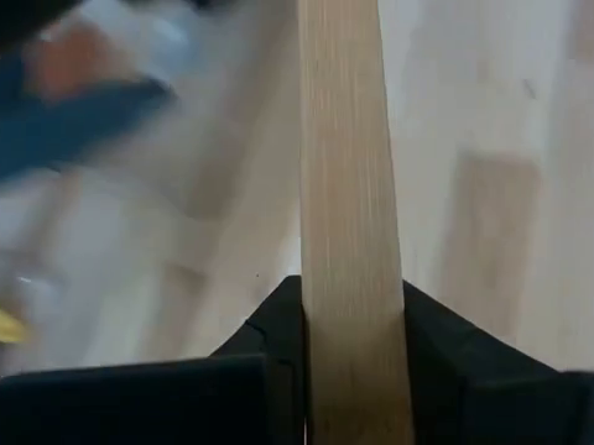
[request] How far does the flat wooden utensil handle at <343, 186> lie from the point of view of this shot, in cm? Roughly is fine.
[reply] 9
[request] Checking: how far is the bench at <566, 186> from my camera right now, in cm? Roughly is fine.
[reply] 22
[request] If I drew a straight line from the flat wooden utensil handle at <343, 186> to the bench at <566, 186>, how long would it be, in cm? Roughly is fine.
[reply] 19
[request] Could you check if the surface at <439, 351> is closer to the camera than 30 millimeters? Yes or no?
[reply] No
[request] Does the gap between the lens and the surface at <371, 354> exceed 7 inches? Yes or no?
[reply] No
